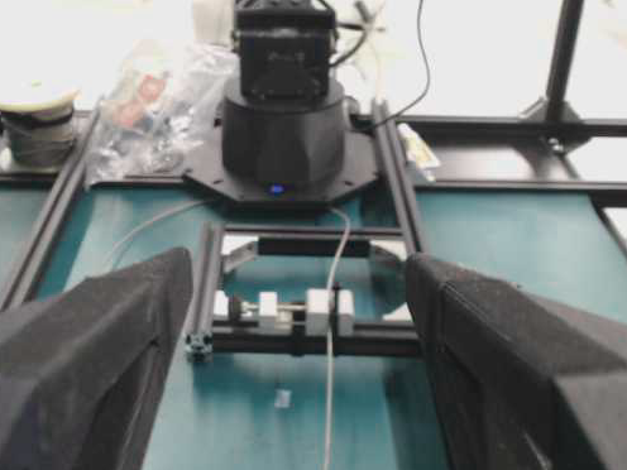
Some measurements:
Checking: how far is the surface at (288, 421) from my camera right now (inches)? Answer in a sentence.
Answer:
The surface at (288, 421) sits about 20.9 in away.
depth from camera for the surface at (247, 234)
Give it in inches. Answer in a sentence.
Answer:
The camera is 26.3 in from the surface at (247, 234).
Checking: how far is the surface at (443, 302) from my camera right now (inches)? Answer in a sentence.
Answer:
The depth is 5.4 in.
Next: the surface at (307, 267) or the surface at (372, 369), which is closer to the camera? Answer in a sentence.
Answer:
The surface at (372, 369) sits closer.
Tell me how far into the scene the surface at (8, 258) sits, measured from the camera. Give it in inches. Tell me briefly.
Answer:
Looks like 26.9 in.
For the log: distance between the surface at (307, 267) and the surface at (443, 302) (inches)? Tell me briefly.
Answer:
~21.8 in
How far is the surface at (269, 367) from me, looking through this camera (inches)? Answer in a sentence.
Answer:
I'd estimate 22.8 in.
How far from the surface at (372, 369) is the surface at (269, 367) (inches)? Answer in a sentence.
Answer:
They're about 2.9 in apart.
